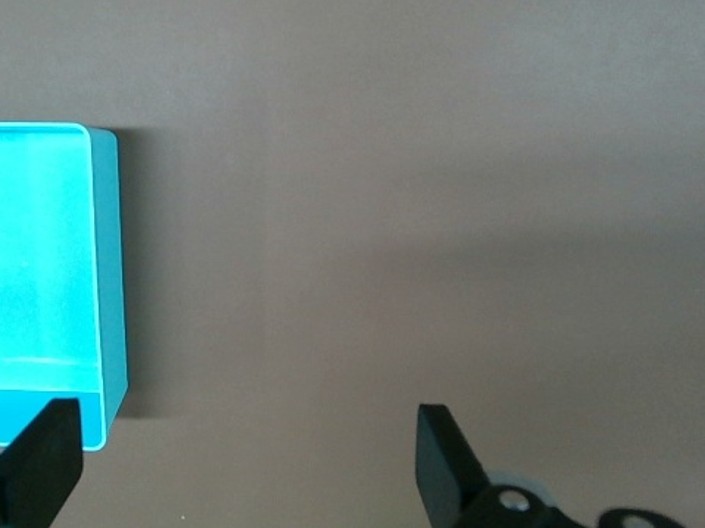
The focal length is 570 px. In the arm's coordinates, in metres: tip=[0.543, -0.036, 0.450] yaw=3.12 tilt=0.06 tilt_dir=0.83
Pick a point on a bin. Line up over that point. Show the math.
Bin: at (108, 261)
Going straight down, the gripper lands at: (294, 221)
Gap right in the image ≈ -0.189 m
Gap up in the image ≈ -0.032 m
Image right, in the arm's axes = (cos(yaw), sin(yaw)) = (cos(3.12), sin(3.12)) = (-1.000, 0.022)
Image up, in the arm's axes = (-sin(yaw), cos(yaw)) = (-0.022, -1.000)
Move = gap right · image right + gap up · image up = -0.189 · (-1.000, 0.022) + (-0.032) · (-0.022, -1.000) = (0.190, 0.028) m
New position = tip + move = (0.543, -0.036) + (0.190, 0.028) = (0.733, -0.008) m
Distance to move = √(0.190² + 0.028²) = 0.192 m
Lined up before the move (within 0.02 m)? 0.192 ≥ 0.02, so no
